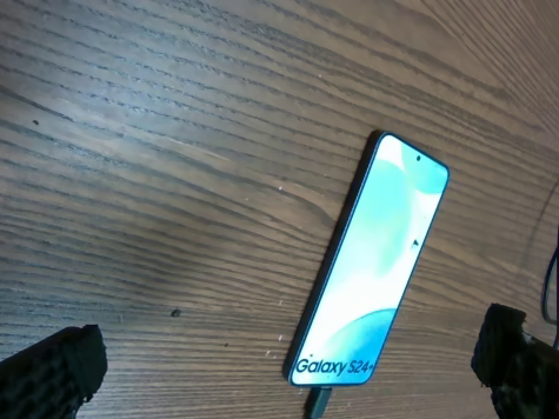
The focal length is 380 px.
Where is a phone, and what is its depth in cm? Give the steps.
Pixel: (398, 186)
Endpoints: (322, 385), (413, 146)
Size in the image = sqrt((413 - 322)^2 + (385 - 146)^2) = 256 px
Actual size ≈ 15.6 cm
Depth = focal length * actual size / size in the image = 380 * 15.6 / 256 = 23.2 cm
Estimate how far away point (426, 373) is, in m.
0.322
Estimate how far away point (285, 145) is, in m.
0.187
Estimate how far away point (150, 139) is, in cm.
15.1
